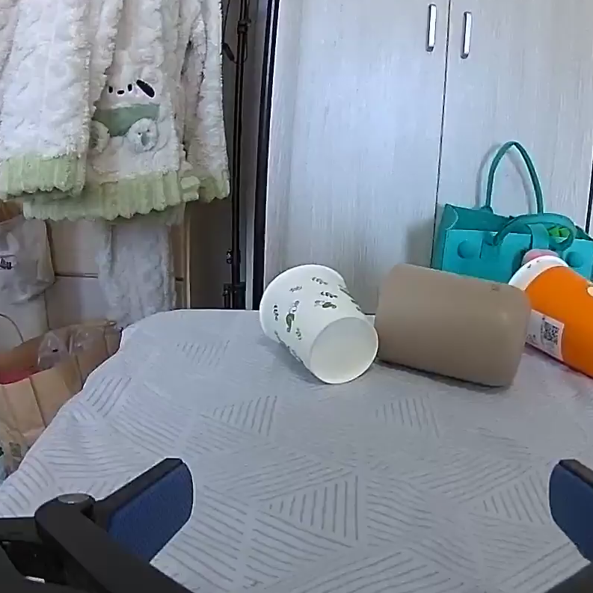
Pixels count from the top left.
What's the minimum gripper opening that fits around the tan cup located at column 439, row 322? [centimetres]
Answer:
7.3cm
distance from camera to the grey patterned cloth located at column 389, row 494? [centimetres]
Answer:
27.1cm
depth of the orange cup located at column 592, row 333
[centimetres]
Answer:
41.4cm
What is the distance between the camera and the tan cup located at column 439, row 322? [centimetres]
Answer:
38.9cm
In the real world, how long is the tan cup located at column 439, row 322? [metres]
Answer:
0.106m
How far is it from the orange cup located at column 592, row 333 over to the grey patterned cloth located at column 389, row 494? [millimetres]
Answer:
234mm
